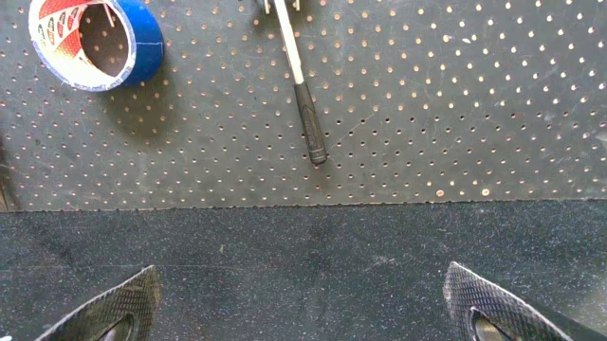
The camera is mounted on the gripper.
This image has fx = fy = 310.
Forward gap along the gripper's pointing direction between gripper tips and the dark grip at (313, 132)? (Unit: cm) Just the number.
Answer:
23.8
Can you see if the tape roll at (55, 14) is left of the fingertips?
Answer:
yes
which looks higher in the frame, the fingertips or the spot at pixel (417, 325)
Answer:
the fingertips
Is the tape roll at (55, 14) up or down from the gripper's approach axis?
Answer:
up
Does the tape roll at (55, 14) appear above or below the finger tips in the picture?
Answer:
above
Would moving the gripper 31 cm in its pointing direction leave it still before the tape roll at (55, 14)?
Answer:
no
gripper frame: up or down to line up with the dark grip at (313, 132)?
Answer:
down
